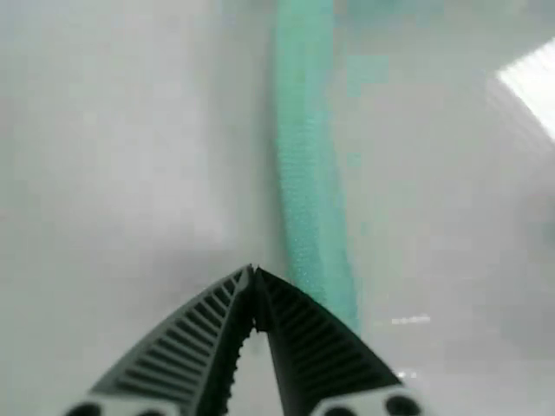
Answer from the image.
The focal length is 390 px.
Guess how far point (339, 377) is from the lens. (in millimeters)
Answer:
84 mm
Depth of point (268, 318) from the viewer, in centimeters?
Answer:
10.8 cm
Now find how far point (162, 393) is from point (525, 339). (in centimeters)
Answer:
15.0 cm
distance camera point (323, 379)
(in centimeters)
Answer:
8.4 cm
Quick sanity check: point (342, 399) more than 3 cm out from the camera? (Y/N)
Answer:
Y
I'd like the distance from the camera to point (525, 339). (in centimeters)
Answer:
16.1 cm
